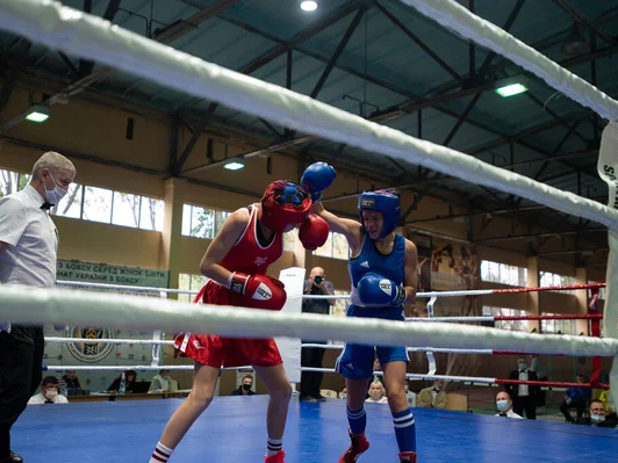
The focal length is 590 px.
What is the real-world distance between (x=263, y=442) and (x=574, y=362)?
901 cm

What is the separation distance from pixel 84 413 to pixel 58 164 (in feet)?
6.85

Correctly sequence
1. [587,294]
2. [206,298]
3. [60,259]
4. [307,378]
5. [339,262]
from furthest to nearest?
[587,294]
[339,262]
[60,259]
[307,378]
[206,298]

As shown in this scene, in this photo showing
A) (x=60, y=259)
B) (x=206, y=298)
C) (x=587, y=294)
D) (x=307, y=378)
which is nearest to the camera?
(x=206, y=298)

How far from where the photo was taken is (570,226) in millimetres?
18016

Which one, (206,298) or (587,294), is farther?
(587,294)

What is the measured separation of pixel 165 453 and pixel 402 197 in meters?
12.3

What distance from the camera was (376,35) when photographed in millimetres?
8022

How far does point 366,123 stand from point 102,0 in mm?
6950

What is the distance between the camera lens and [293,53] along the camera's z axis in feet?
27.5

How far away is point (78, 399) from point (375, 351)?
5725 millimetres

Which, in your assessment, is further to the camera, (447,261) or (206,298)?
(447,261)

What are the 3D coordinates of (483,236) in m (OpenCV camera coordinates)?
(4.59, 0.12, 15.57)

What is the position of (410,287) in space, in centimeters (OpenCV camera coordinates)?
(39, 22, 231)

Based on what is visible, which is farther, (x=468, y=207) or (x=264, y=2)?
(x=468, y=207)

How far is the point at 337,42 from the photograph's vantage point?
8.21 metres

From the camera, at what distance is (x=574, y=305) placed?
18359mm

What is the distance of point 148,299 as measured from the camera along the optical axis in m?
0.69

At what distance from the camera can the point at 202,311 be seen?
0.70 metres

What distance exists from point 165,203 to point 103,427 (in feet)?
23.7

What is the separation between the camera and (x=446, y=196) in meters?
14.5

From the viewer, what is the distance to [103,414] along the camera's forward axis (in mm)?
3604

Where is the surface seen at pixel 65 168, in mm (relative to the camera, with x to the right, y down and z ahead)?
(-872, -225, 2129)
